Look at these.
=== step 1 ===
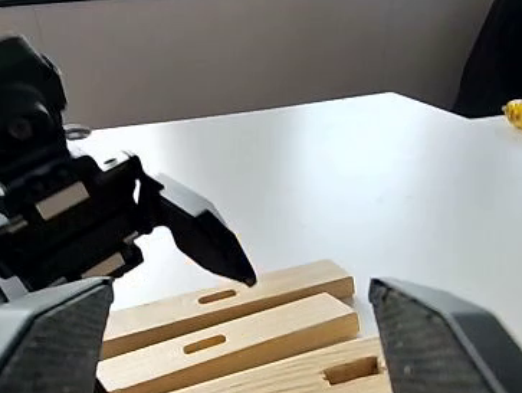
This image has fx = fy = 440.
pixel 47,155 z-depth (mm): 217
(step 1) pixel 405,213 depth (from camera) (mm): 467
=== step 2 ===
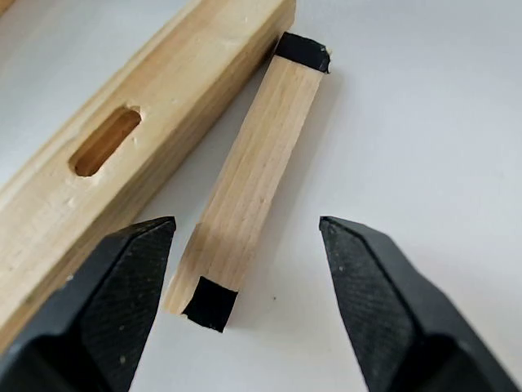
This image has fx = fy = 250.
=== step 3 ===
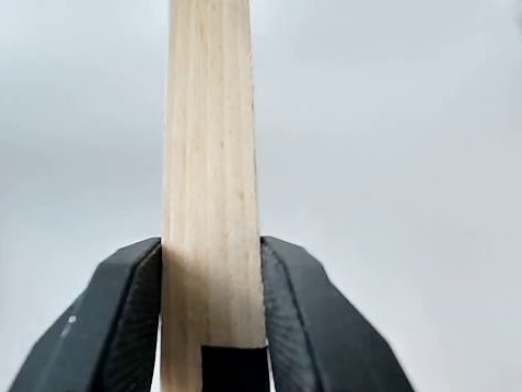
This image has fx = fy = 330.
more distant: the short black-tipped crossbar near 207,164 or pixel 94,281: short black-tipped crossbar near 207,164
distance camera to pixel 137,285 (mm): 66
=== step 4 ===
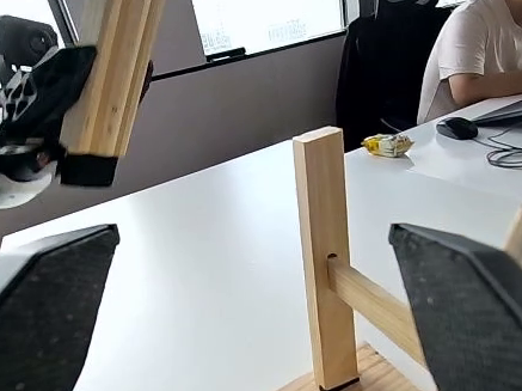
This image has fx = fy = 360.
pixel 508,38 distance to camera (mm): 1085
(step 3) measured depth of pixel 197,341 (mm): 83
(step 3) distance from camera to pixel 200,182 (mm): 98
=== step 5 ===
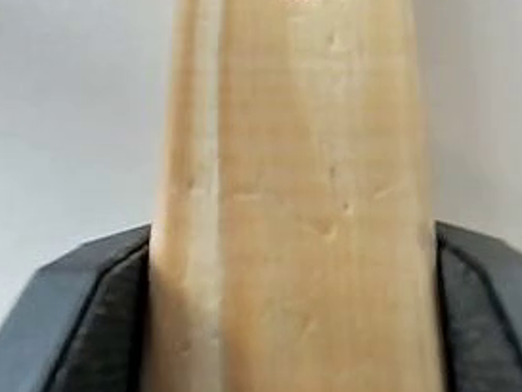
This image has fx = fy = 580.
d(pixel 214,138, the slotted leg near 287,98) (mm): 13
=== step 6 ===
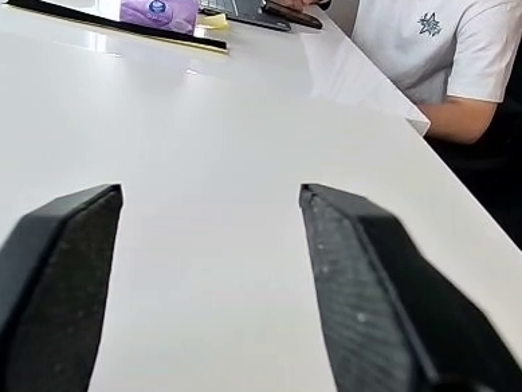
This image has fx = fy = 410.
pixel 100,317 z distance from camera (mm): 87
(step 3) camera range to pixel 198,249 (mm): 90
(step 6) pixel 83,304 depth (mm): 77
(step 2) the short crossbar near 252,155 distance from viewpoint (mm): 108
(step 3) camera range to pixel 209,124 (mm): 105
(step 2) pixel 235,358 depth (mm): 97
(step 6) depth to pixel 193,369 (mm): 209
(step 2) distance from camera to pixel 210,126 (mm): 119
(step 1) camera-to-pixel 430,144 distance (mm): 654
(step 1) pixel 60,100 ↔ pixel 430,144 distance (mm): 558
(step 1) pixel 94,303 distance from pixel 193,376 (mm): 184
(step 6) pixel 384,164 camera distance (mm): 443
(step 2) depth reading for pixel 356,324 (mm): 72
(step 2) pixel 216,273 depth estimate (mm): 98
